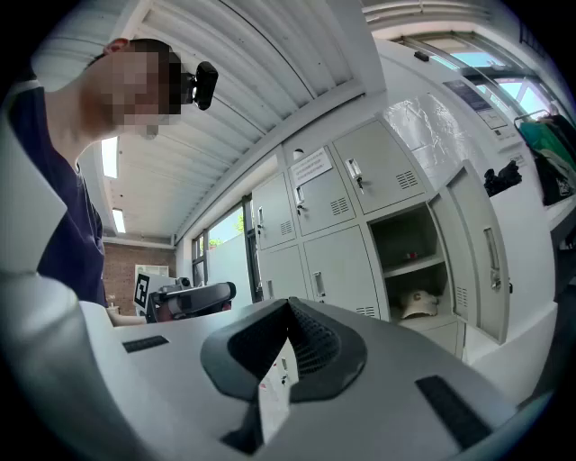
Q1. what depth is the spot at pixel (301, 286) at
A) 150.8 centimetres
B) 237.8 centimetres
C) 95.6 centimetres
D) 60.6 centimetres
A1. D)

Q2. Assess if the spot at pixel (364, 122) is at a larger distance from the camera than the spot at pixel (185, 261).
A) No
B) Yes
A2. A)

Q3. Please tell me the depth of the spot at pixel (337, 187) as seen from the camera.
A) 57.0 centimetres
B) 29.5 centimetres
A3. A)

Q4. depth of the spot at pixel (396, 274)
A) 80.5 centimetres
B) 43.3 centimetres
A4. B)

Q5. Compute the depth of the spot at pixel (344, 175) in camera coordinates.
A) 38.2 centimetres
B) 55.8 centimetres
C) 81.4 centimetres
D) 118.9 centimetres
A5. B)

